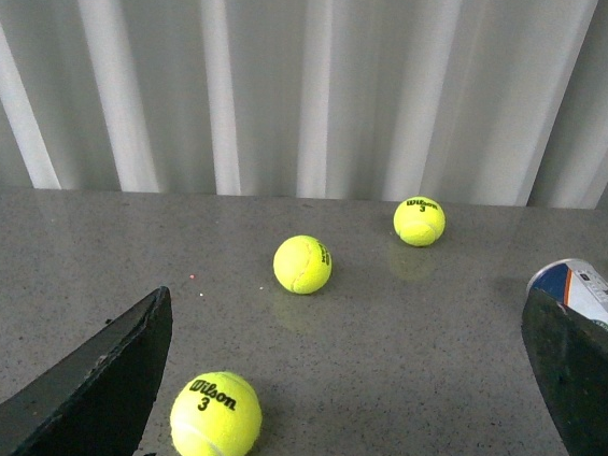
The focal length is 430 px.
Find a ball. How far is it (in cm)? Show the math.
Position in the image: (216, 411)
Edge pixels: (170, 419), (260, 419)
Span in pixels = 260 - 170 = 90 px
Physical span ≈ 6.7 cm
Depth = focal length · physical span / span in pixels = 430 · 6.7 / 90 = 32.0 cm
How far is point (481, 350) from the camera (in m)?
0.450
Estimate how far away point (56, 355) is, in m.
0.411
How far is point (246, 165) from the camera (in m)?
0.679
